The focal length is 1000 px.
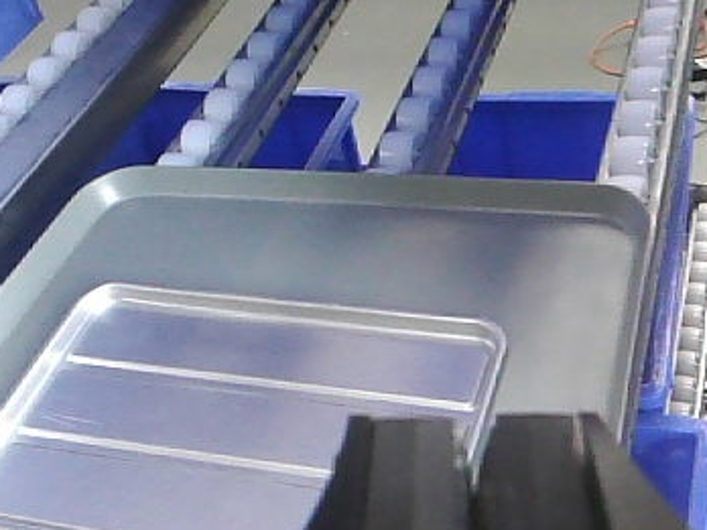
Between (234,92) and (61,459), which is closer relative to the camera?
(61,459)

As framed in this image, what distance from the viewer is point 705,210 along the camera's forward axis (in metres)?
1.284

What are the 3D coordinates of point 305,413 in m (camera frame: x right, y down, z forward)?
(-0.020, 0.065, 0.450)

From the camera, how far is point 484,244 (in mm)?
497

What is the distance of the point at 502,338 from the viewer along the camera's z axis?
44.2 cm

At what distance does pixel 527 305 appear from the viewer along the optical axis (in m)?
0.457

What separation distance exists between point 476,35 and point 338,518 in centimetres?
66.9

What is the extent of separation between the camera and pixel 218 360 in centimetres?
47.8

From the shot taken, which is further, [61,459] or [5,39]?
[5,39]

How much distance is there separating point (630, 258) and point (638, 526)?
1.230 feet

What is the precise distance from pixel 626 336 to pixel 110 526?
23.2 centimetres

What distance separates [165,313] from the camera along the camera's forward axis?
506 mm

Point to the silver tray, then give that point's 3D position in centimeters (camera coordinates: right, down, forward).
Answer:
(202, 415), at (-6.7, 6.7, 46.5)

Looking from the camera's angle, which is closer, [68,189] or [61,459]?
[61,459]

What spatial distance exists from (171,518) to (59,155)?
30.4 cm

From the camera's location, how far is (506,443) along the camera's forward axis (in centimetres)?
10.8

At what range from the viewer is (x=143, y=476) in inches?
18.22

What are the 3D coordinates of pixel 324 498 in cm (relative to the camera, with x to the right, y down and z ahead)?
(-0.3, 2.3, 10.2)
